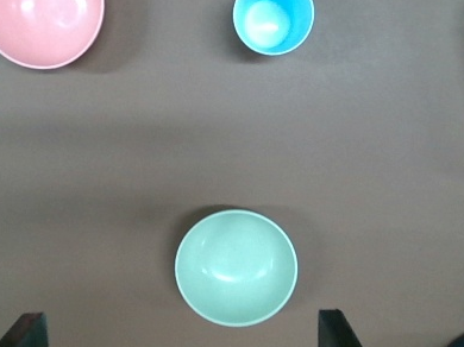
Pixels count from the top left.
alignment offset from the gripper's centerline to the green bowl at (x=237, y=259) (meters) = 0.042 right and 0.117 down
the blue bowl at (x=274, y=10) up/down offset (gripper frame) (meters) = 0.171 up
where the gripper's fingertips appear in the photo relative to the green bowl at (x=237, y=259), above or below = below
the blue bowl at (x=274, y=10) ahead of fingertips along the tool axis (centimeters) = 35.9
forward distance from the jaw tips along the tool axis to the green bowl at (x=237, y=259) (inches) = 14.8
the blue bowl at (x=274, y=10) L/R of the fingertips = right
